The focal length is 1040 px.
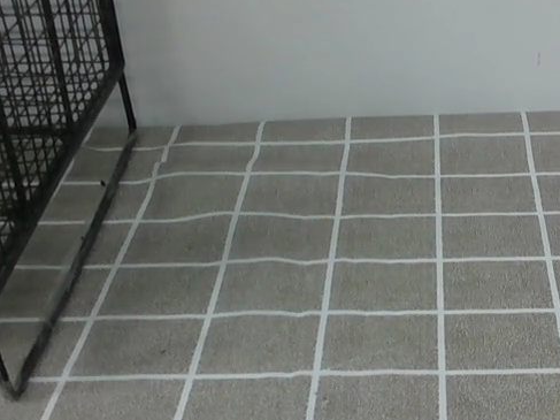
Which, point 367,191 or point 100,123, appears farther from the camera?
point 100,123

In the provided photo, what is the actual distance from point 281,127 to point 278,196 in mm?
77

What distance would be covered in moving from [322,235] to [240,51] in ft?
0.471

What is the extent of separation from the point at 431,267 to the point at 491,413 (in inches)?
3.96

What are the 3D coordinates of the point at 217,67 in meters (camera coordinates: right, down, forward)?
(-0.033, -0.078, 0.591)

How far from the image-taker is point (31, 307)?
1.504 feet

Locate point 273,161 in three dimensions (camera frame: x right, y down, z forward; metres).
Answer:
(-0.003, -0.025, 0.559)

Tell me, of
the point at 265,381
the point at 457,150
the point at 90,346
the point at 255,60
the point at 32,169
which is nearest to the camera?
the point at 265,381

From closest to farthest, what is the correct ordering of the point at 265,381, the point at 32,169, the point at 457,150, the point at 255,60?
1. the point at 265,381
2. the point at 32,169
3. the point at 457,150
4. the point at 255,60

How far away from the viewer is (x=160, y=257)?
1.593 ft

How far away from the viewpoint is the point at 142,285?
0.467 metres

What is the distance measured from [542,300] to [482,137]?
156mm

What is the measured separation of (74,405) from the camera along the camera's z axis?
0.398 meters

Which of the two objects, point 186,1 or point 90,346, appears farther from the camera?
point 186,1

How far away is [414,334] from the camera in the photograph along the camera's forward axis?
1.359 ft

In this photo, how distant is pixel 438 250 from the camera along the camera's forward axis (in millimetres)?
467

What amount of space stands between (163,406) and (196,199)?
160 mm

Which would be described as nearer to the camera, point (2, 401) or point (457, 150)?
point (2, 401)

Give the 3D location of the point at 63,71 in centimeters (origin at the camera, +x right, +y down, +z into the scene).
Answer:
(-10.7, -6.8, 54.9)

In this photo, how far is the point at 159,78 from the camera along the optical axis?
1.969 feet

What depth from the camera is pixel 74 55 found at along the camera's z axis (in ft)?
1.800

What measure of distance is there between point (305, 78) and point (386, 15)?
0.059 m

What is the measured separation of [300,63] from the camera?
585mm
